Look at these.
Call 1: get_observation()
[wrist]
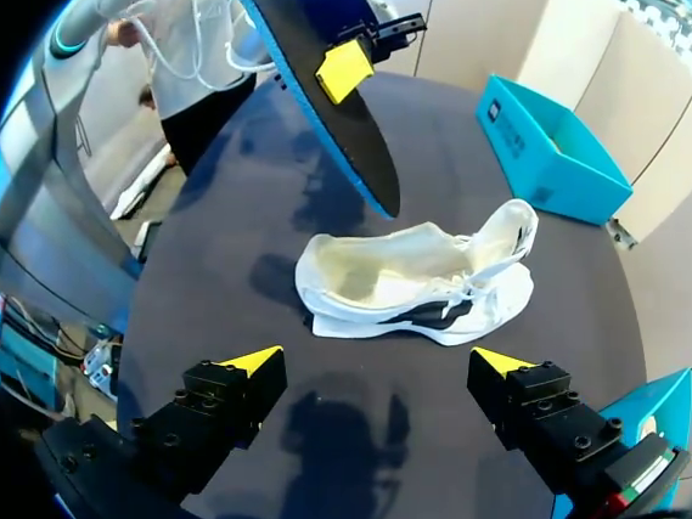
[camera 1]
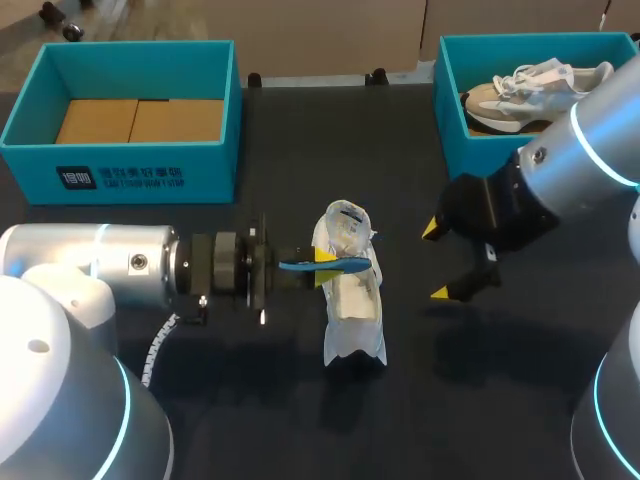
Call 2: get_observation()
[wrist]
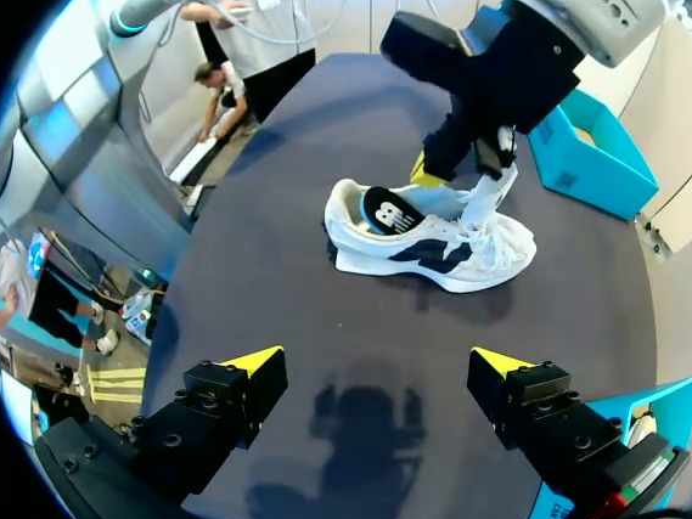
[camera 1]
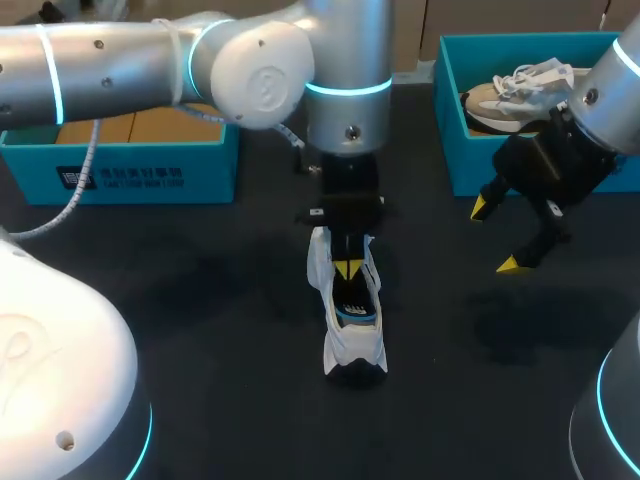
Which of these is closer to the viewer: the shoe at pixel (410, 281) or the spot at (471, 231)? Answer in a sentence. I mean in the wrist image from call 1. Of the shoe at pixel (410, 281) and the spot at (471, 231), the lower depth value goes to the shoe at pixel (410, 281).
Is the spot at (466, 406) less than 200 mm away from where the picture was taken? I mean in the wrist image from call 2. No.
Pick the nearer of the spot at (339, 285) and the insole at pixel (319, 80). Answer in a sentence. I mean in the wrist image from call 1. Between the insole at pixel (319, 80) and the spot at (339, 285), the nearer to the camera turns out to be the insole at pixel (319, 80).
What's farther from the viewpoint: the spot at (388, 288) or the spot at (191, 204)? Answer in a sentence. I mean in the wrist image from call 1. Of the spot at (388, 288) and the spot at (191, 204), the one farther from the camera is the spot at (191, 204).
